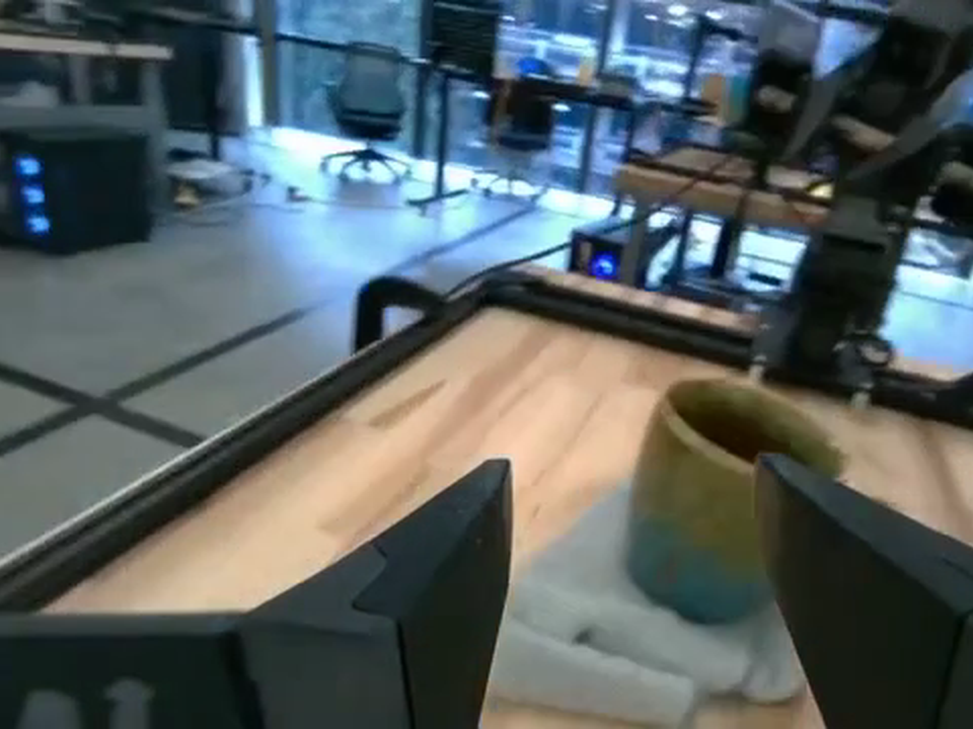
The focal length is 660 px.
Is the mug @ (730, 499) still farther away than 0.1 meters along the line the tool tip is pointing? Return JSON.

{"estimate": true}

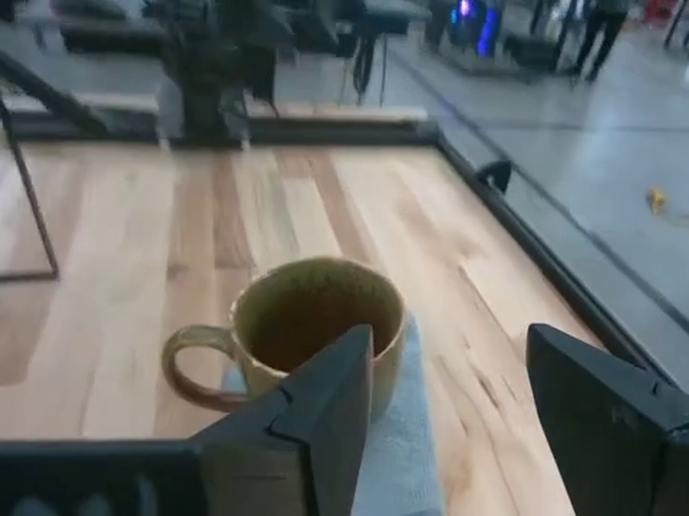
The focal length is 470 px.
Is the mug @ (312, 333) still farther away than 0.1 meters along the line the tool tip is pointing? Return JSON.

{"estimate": true}

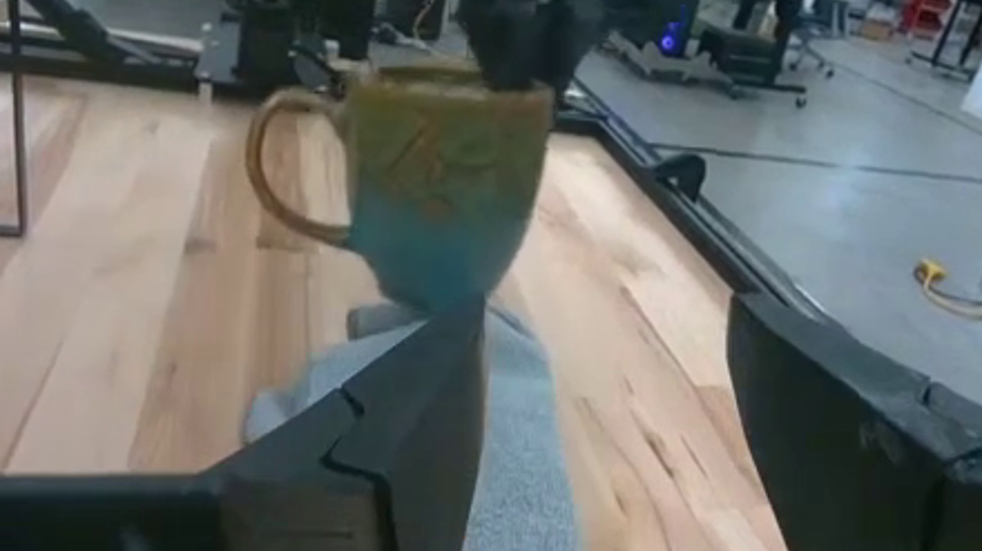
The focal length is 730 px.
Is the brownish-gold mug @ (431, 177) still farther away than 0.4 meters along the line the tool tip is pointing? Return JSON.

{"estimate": false}

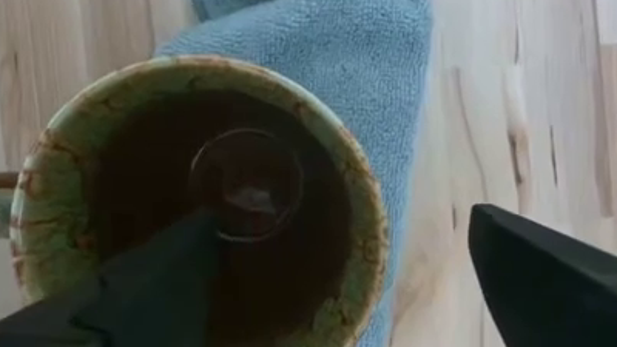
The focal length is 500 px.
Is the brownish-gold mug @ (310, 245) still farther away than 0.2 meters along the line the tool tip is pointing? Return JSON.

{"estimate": false}

